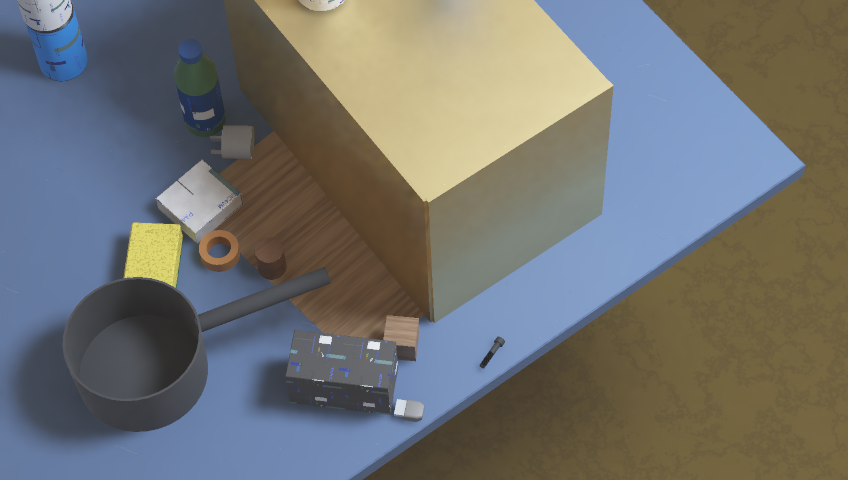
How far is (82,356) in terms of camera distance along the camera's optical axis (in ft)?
8.894

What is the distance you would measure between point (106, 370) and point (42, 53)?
45.9cm

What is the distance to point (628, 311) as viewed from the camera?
145.64 inches

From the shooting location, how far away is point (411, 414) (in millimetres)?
2651

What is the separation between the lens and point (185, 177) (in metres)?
2.811

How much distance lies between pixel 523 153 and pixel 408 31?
211 millimetres

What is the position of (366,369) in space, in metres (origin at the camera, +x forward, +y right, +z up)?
(2.614, -0.070, -0.158)

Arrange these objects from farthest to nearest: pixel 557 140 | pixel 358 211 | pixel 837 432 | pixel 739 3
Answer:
pixel 739 3 > pixel 837 432 > pixel 358 211 > pixel 557 140

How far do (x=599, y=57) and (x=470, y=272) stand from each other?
418 mm

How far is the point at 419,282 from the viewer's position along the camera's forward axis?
105.11 inches

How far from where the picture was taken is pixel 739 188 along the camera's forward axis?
2814 millimetres

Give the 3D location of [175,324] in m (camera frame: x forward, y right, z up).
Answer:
(2.733, -0.316, -0.108)

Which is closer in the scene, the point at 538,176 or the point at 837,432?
the point at 538,176

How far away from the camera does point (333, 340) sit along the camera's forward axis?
263.5cm

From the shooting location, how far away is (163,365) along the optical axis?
2704 mm

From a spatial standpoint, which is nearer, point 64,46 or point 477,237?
point 477,237

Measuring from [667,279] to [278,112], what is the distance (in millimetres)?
1133
